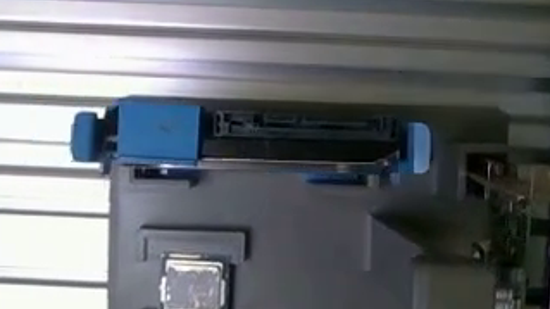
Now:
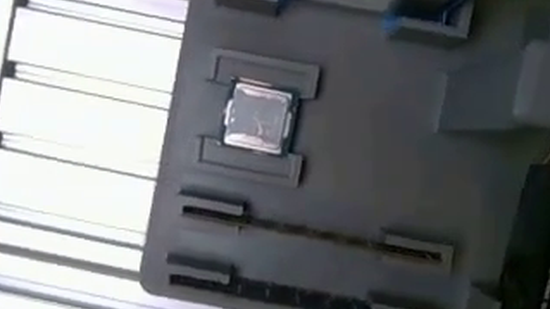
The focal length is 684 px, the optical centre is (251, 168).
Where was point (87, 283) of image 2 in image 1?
out of view
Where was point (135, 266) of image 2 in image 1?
out of view
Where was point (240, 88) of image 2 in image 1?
[171, 266]
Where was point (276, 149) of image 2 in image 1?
out of view
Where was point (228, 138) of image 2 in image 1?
out of view
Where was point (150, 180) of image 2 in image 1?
out of view
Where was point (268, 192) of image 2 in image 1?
out of view
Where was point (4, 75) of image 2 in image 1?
out of view
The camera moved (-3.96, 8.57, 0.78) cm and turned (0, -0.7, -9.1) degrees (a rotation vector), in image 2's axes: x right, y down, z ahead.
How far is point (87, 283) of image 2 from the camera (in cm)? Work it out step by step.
Match in image 1: out of view, so can't triangulate
Depth by eye ≈ 37.9 cm
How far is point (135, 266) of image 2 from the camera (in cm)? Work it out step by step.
Match in image 1: out of view, so can't triangulate
Depth by eye ≈ 37.8 cm
